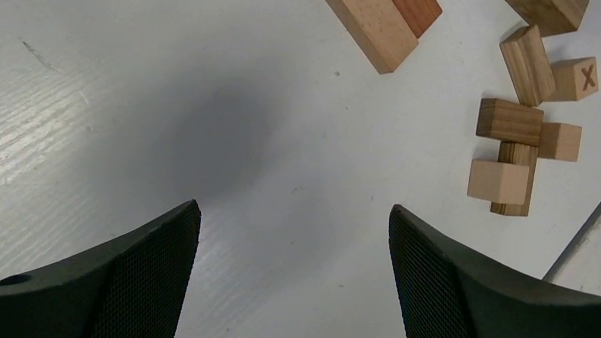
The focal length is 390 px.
Q: tool tip to the bars at (361, 4), distance please
A: 5.8 inches
